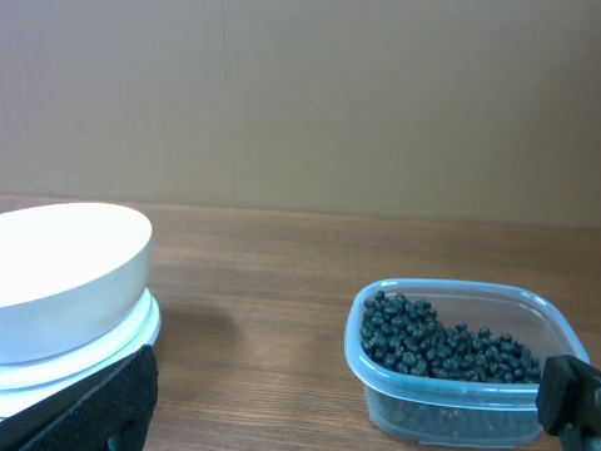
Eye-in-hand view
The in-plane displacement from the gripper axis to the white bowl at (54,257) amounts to 28 centimetres to the left and 11 centimetres down.
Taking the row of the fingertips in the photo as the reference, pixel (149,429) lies below it.
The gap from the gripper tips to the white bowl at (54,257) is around 40 centimetres.
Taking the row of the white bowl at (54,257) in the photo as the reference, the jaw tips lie below it.
